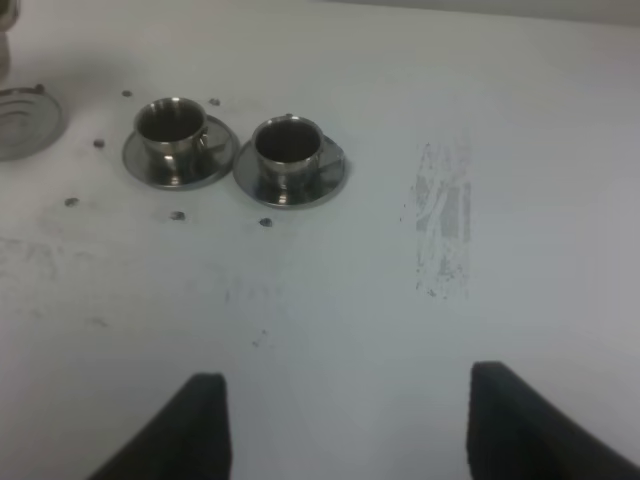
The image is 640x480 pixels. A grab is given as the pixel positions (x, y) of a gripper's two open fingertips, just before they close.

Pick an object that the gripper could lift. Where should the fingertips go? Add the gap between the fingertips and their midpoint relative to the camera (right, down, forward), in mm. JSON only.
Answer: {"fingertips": [[234, 177], [343, 183]], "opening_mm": 87, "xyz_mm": [-26, -49, 487]}

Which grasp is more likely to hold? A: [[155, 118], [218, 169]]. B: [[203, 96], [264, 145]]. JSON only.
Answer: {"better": "A", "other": "misses"}

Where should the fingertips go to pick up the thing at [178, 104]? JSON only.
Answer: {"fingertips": [[127, 174], [234, 153]]}

